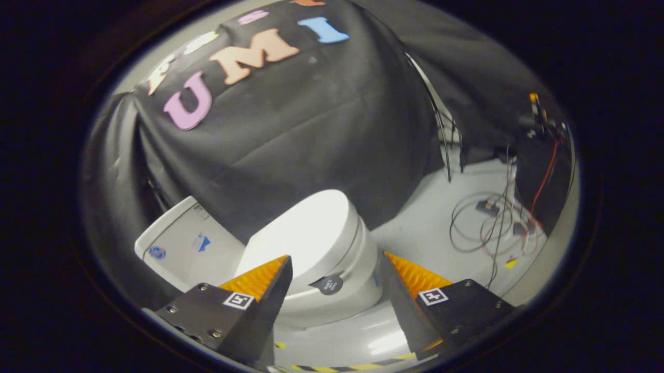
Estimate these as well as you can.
the pale floor near x=430, y=228 z distance from camera: 74 cm
the surface at x=208, y=244 ↔ the small dark round sticker near x=331, y=283 distance: 46 cm
dist the surface at x=471, y=181 to the surface at x=314, y=94: 115 cm
range the pale floor near x=430, y=228 to the surface at x=396, y=130: 58 cm
